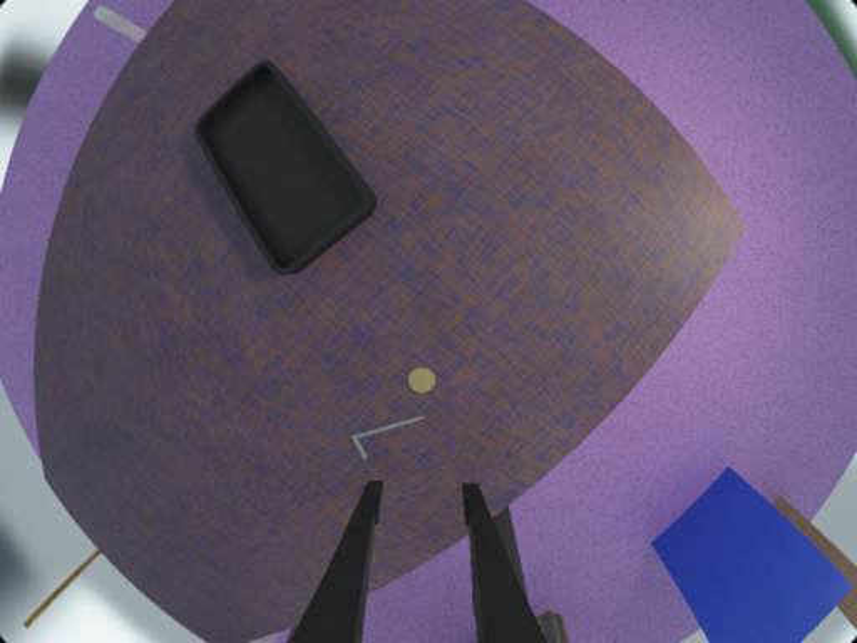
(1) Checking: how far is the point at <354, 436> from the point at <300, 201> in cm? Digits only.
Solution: 24.6
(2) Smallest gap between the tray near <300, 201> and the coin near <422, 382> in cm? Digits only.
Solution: 14.3
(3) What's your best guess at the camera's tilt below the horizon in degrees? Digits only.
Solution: 79
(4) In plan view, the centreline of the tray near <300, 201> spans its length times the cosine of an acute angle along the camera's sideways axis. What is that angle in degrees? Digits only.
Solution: 55
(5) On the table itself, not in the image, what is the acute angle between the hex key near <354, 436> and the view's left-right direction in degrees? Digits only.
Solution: 22
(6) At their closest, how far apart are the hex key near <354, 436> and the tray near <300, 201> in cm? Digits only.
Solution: 17.7
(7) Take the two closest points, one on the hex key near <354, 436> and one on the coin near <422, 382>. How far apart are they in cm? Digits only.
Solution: 2.4
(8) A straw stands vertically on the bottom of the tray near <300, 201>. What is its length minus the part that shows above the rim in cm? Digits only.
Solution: 1.6
